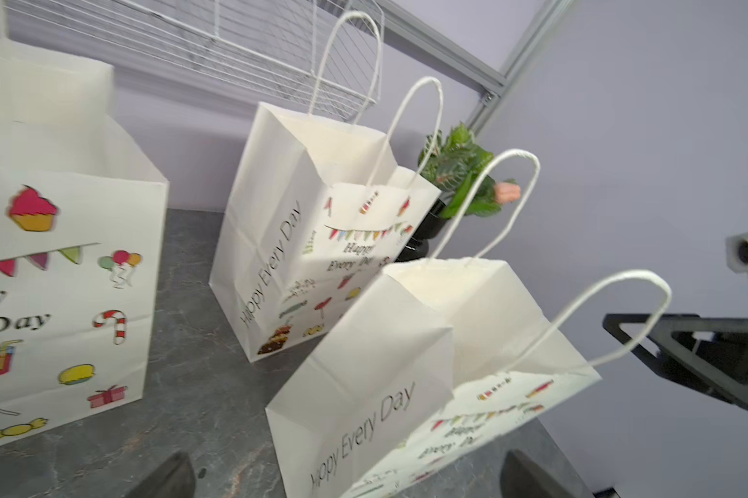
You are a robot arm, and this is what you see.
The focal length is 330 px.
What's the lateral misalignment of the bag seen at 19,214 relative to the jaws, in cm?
Left 17.1 centimetres.
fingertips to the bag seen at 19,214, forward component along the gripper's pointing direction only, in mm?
108 millimetres.
